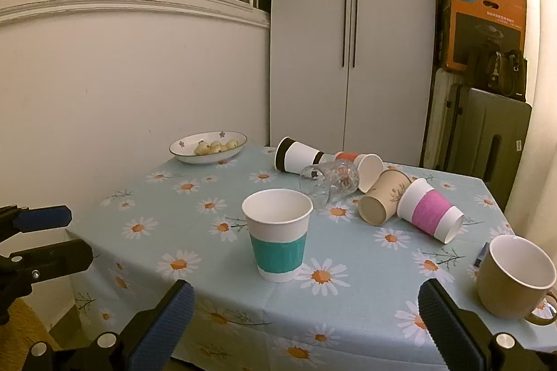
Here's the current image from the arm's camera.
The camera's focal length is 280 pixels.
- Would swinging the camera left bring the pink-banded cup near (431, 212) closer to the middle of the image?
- no
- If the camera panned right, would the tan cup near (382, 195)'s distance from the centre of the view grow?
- no
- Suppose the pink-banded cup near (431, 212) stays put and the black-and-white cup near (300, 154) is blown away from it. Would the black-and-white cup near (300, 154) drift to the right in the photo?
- no
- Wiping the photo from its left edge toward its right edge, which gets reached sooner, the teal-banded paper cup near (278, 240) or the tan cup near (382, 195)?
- the teal-banded paper cup
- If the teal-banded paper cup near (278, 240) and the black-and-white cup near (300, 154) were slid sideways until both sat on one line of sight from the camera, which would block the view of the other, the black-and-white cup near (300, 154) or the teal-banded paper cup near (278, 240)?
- the teal-banded paper cup
